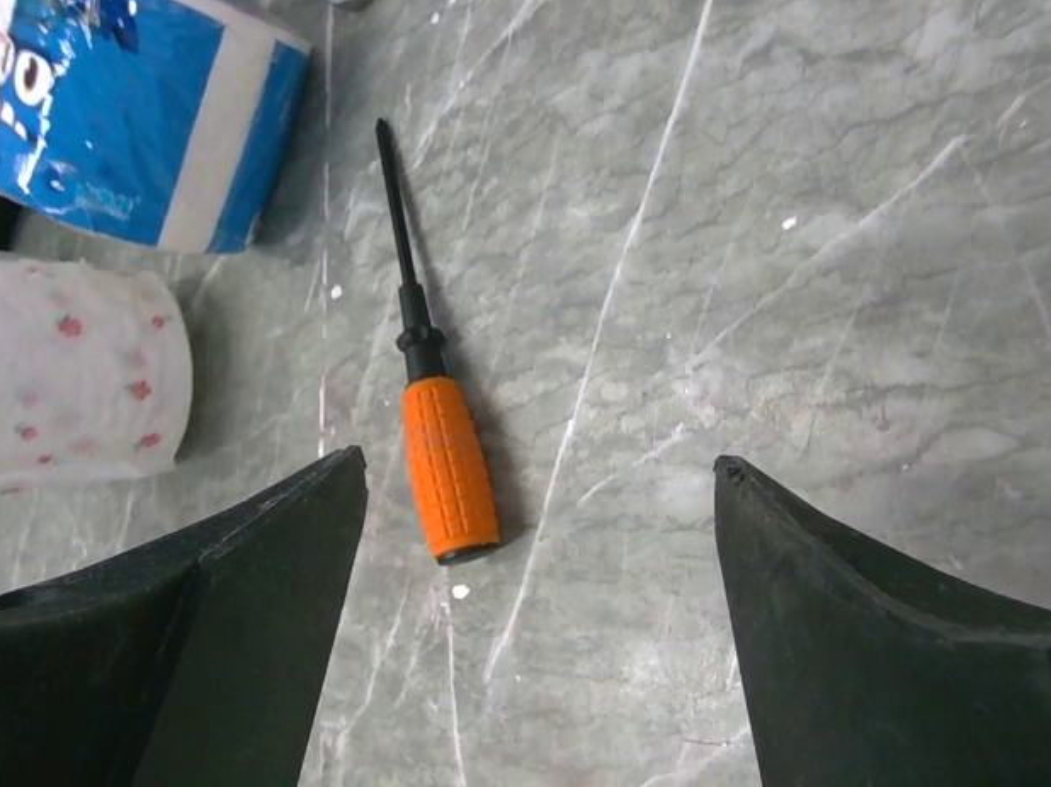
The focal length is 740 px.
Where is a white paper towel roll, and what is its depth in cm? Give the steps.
Position in the image: (16, 357)
Endpoints: (10, 257), (10, 490)
Apparent span = 490 - 257 = 233 px
Actual span ≈ 10.4 cm
Depth = focal length · actual span / apparent span = 740 · 10.4 / 233 = 33.0 cm
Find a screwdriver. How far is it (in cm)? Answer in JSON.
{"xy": [441, 439], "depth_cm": 25.3}
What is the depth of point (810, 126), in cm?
20.6
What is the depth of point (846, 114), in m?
0.20
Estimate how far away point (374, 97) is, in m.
0.32
